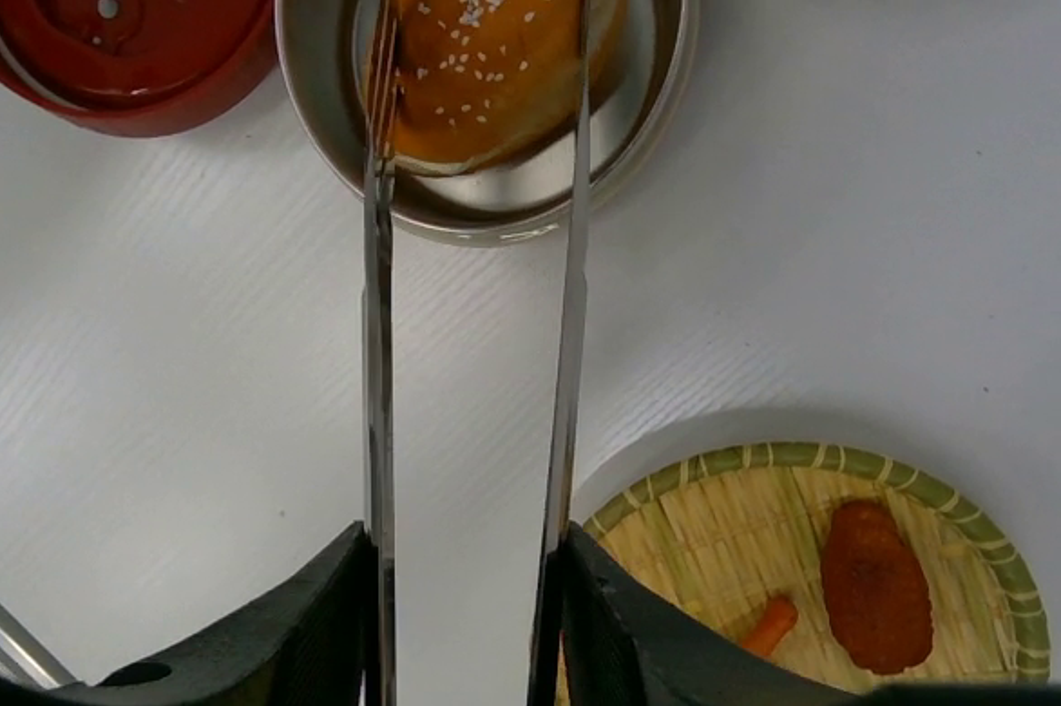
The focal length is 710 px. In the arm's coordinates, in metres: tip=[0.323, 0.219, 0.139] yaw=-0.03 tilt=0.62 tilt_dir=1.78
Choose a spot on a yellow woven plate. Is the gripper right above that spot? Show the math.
Yellow woven plate: pixel (721, 531)
Going straight down, the gripper lands at: (521, 404)
Offset right in the image ≈ 0.074 m
Offset up in the image ≈ -0.041 m
Image right, in the arm's axes = (cos(yaw), sin(yaw)) = (cos(-0.03), sin(-0.03)) = (1.000, -0.030)
Image up, in the arm's axes = (-sin(yaw), cos(yaw)) = (0.030, 1.000)
Move = offset right × image right + offset up × image up = 0.074 × (1.000, -0.030) + (-0.041) × (0.030, 1.000) = (0.073, -0.043) m
New position = tip + move = (0.323, 0.219) + (0.073, -0.043) = (0.396, 0.176) m
Distance to move = √(0.073² + (-0.043)²) = 0.085 m
Lined up (within 0.02 m)? 0.085 ≥ 0.02, so no
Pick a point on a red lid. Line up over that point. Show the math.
Red lid: pixel (122, 64)
Going straight down, the gripper lands at: (521, 404)
Offset right in the image ≈ -0.130 m
Offset up in the image ≈ 0.113 m
Image right, in the arm's axes = (cos(yaw), sin(yaw)) = (cos(-0.03), sin(-0.03)) = (1.000, -0.030)
Image up, in the arm's axes = (-sin(yaw), cos(yaw)) = (0.030, 1.000)
Move = offset right × image right + offset up × image up = -0.130 × (1.000, -0.030) + 0.113 × (0.030, 1.000) = (-0.127, 0.117) m
New position = tip + move = (0.323, 0.219) + (-0.127, 0.117) = (0.196, 0.336) m
Distance to move = √((-0.127)² + 0.117²) = 0.173 m
Lined up before moving (within 0.02 m)? 0.173 ≥ 0.02, so no
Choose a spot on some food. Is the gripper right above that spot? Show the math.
Food: pixel (877, 601)
Going straight down, the gripper lands at: (521, 404)
Offset right in the image ≈ 0.126 m
Offset up in the image ≈ -0.057 m
Image right, in the arm's axes = (cos(yaw), sin(yaw)) = (cos(-0.03), sin(-0.03)) = (1.000, -0.030)
Image up, in the arm's axes = (-sin(yaw), cos(yaw)) = (0.030, 1.000)
Move = offset right × image right + offset up × image up = 0.126 × (1.000, -0.030) + (-0.057) × (0.030, 1.000) = (0.124, -0.061) m
New position = tip + move = (0.323, 0.219) + (0.124, -0.061) = (0.447, 0.158) m
Distance to move = √(0.124² + (-0.061)²) = 0.138 m
Lined up (within 0.02 m)? 0.138 ≥ 0.02, so no
